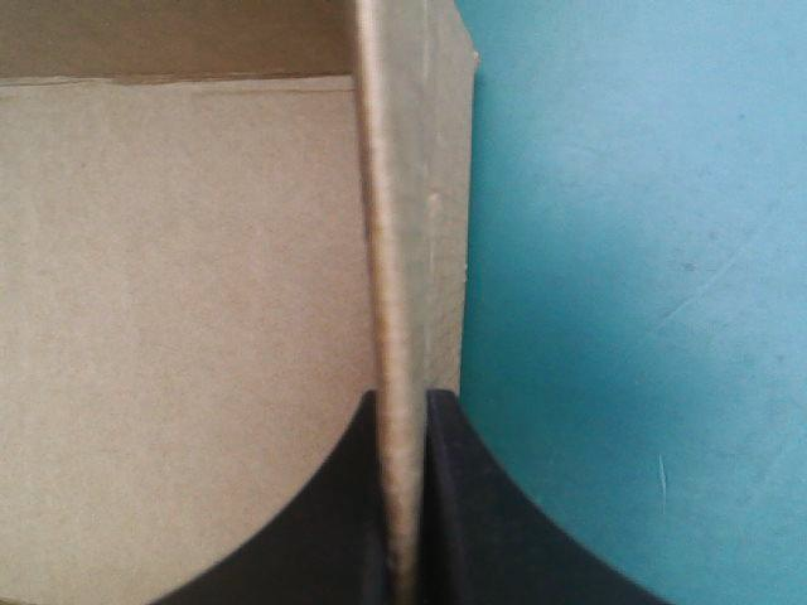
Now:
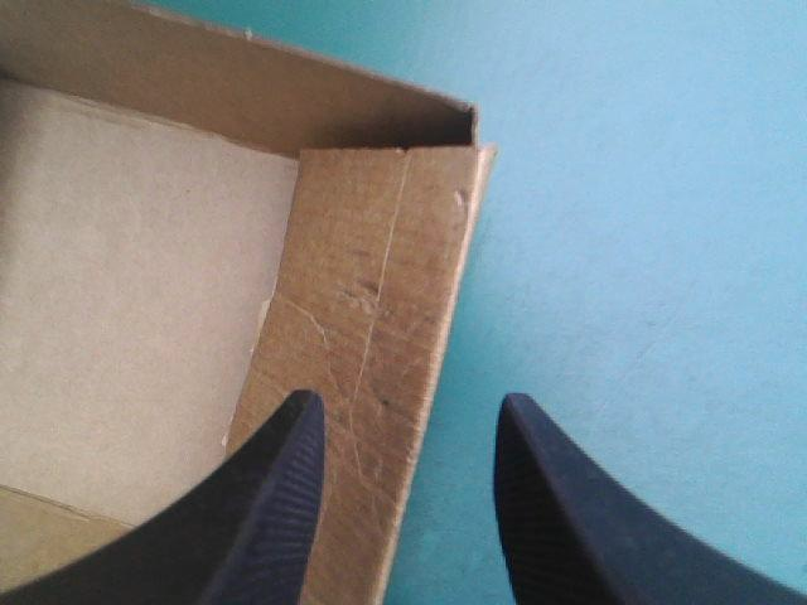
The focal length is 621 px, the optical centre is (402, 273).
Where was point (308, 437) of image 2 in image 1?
on the gripper
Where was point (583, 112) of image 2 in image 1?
out of view
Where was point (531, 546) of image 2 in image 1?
on the gripper
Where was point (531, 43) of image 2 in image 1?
out of view
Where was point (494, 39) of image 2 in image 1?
out of view
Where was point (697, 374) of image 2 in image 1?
[757, 352]
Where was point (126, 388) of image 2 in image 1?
out of view
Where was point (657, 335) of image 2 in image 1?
[698, 284]
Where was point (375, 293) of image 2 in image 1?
moved
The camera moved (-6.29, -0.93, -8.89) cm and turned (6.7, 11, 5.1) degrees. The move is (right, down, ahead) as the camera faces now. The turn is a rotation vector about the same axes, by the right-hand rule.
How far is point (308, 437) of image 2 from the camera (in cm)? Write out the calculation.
Same point in image 1: it moves with the camera, so can't triangulate
Depth ≈ 10.4 cm
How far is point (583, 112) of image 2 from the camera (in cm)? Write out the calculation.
Same point in image 1: out of view, so can't triangulate
Depth ≈ 27.7 cm
